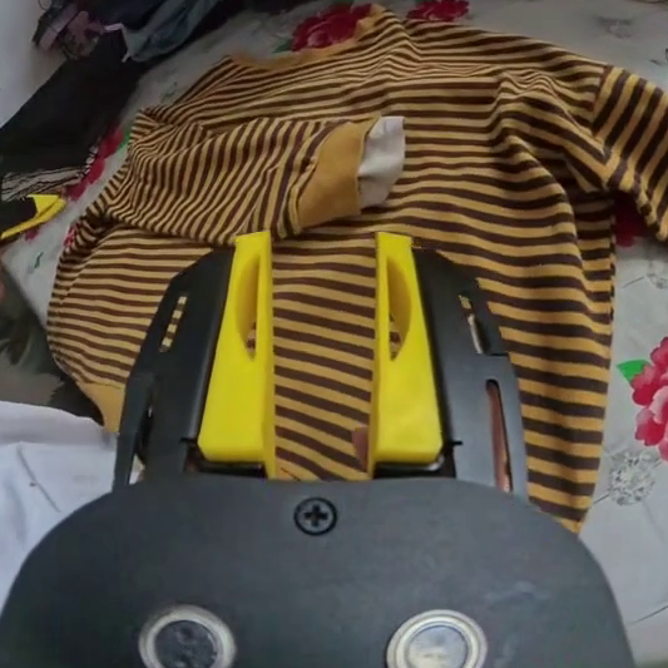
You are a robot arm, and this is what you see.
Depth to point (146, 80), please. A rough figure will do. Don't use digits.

Twenty-seven inches

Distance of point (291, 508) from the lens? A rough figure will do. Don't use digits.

Two inches

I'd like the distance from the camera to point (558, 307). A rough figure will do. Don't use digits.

Ten inches

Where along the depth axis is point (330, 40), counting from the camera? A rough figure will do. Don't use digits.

Eighteen inches

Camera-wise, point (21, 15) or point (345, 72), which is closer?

Point (345, 72)

